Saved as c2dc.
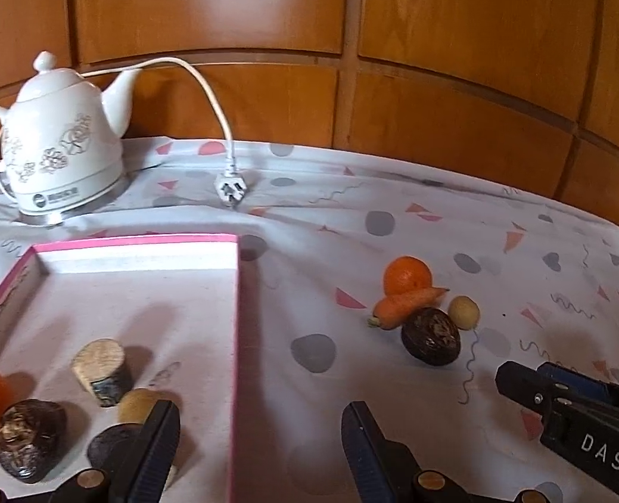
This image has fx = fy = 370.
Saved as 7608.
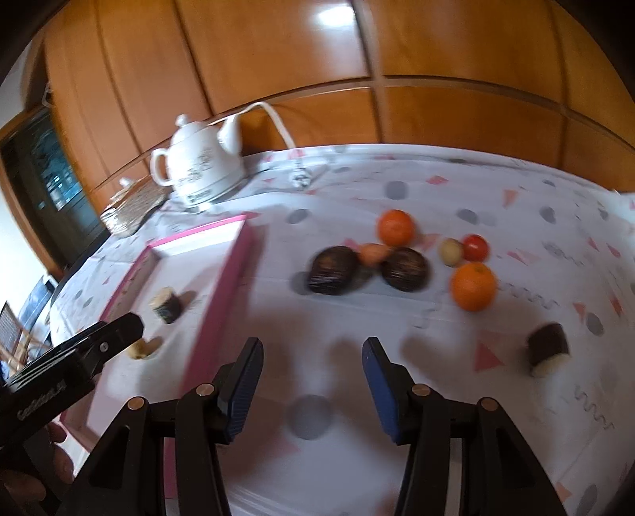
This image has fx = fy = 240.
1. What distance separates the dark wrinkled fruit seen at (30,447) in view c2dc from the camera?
117 mm
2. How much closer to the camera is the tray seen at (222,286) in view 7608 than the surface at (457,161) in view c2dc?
292 mm
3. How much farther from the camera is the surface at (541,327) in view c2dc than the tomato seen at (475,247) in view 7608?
99 mm
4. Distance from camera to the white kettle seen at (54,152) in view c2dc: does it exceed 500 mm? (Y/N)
N
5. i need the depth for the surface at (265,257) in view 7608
261 mm
